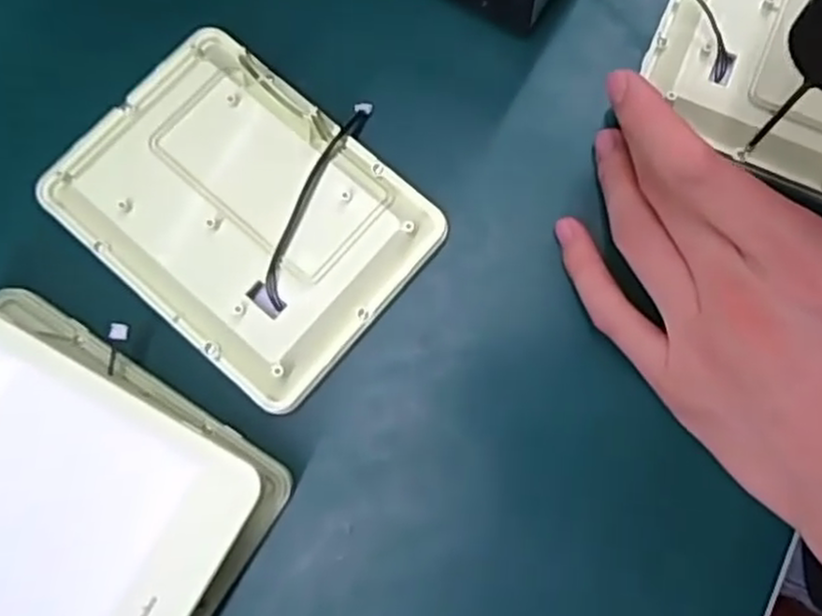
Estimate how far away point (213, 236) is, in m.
0.28
